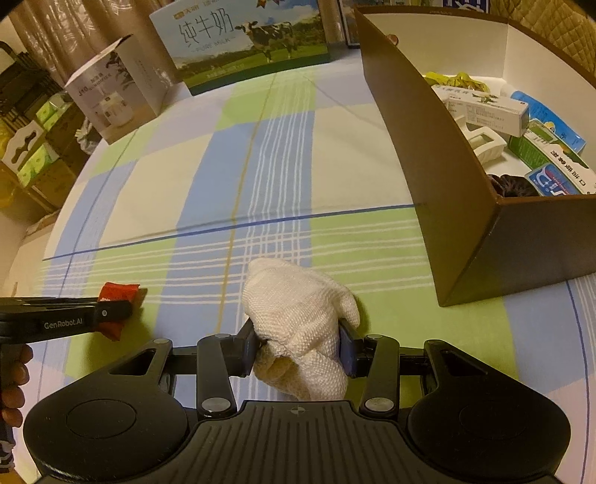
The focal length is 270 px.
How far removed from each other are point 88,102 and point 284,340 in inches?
22.57

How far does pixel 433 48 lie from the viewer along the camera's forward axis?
0.274 m

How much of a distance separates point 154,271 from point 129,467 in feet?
0.845

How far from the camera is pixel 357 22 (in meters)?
0.249

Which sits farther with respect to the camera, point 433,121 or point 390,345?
point 433,121

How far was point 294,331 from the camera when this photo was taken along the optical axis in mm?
118

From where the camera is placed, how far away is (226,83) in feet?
1.417

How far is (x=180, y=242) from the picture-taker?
270 mm

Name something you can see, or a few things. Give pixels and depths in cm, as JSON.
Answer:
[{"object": "white rag", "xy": [298, 309], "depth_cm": 12.4}, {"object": "brown box", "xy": [428, 149], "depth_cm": 14.7}]

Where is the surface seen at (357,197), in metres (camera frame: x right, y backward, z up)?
(0.054, -0.243, 0.055)

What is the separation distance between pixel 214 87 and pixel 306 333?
1.649 feet

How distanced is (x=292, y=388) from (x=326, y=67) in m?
0.464

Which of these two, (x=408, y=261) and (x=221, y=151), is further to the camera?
(x=221, y=151)

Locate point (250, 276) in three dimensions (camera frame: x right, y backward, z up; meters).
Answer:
(-0.026, -0.155, -0.010)

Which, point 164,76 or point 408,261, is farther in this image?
point 164,76

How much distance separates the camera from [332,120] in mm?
306

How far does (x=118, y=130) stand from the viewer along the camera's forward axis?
44.1cm

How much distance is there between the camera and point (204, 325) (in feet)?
0.715
